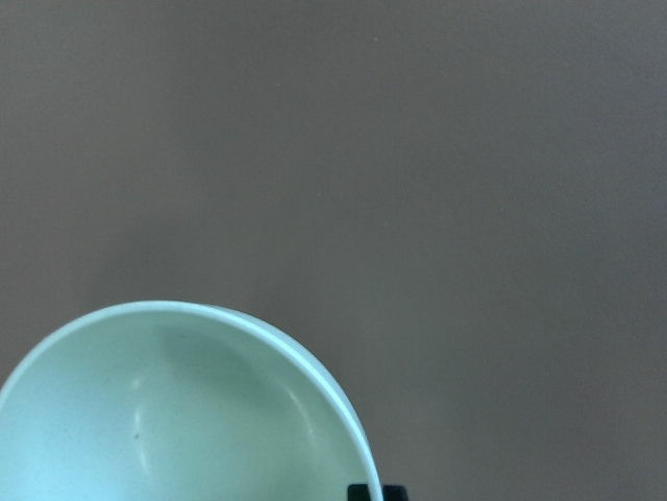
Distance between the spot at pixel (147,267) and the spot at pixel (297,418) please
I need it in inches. The 3D distance between the spot at pixel (147,267) and the spot at pixel (297,418) comes to 4.3 inches.
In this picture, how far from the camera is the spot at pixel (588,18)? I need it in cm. Seen from the camera, the spot at pixel (588,18) lies at a depth of 17.1 centimeters.
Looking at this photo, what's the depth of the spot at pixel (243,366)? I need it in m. From the viewpoint of this photo, the spot at pixel (243,366) is 0.183 meters away.
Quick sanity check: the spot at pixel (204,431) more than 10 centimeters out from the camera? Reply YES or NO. YES.
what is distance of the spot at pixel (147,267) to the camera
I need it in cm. In this image, the depth of the spot at pixel (147,267) is roughly 23.6 centimeters.
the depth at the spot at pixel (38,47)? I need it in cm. Relative to the camera, the spot at pixel (38,47) sits at a depth of 24.6 centimeters.
